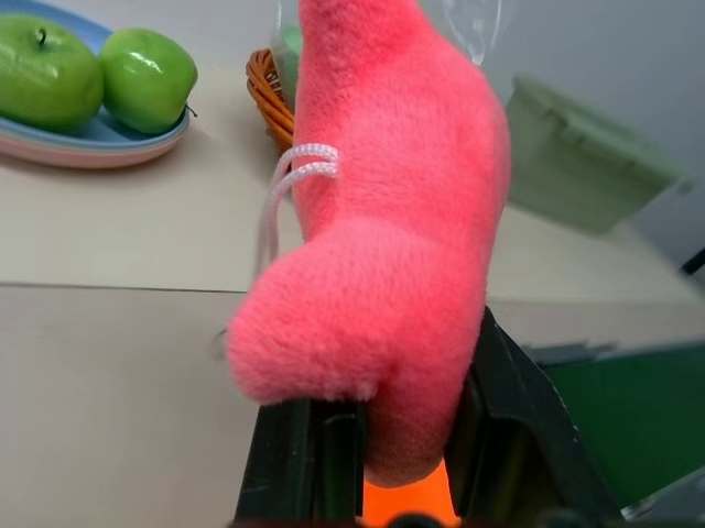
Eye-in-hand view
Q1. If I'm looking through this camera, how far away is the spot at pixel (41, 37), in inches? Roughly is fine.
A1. 10 in

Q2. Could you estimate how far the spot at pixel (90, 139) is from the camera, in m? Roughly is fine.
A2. 0.31 m

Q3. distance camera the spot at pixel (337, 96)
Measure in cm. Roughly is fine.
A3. 8 cm

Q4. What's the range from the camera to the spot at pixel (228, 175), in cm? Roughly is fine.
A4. 39 cm

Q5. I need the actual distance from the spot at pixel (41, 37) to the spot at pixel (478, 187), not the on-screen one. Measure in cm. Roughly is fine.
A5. 32 cm

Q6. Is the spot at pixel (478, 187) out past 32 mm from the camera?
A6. yes

